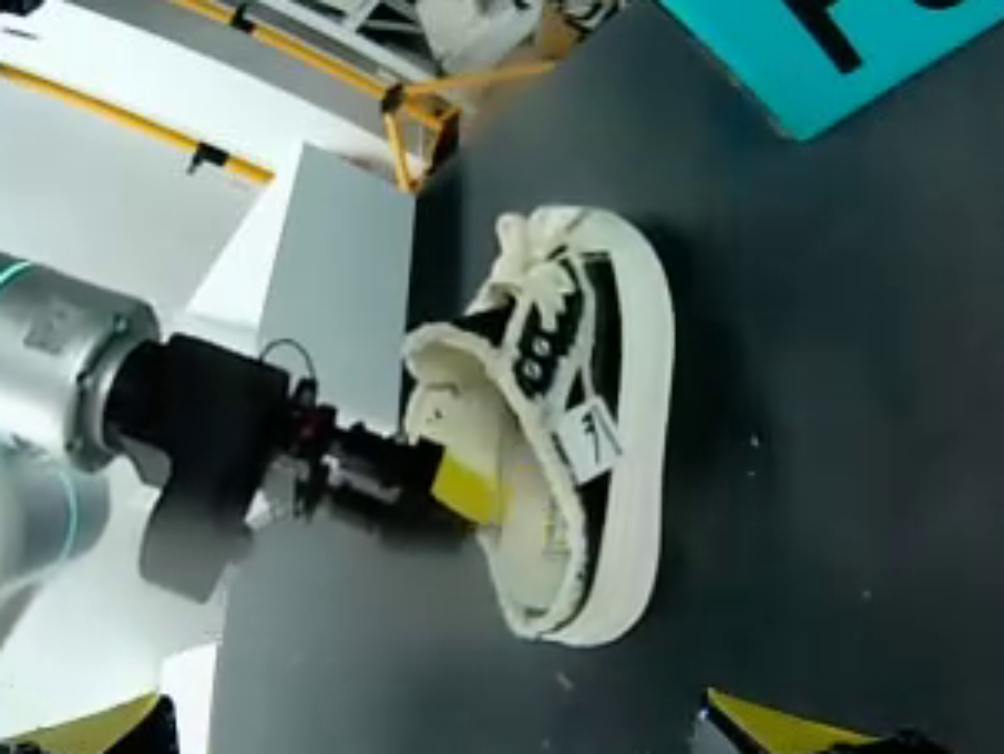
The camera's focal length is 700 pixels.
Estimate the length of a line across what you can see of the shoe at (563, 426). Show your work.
True size ≈ 13.9 cm
Opposite edges: (407, 426), (666, 426)
Size in pixels = 666 - 407 = 259 px
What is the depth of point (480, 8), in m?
2.094
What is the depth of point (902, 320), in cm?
25.5
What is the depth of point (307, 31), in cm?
209.7
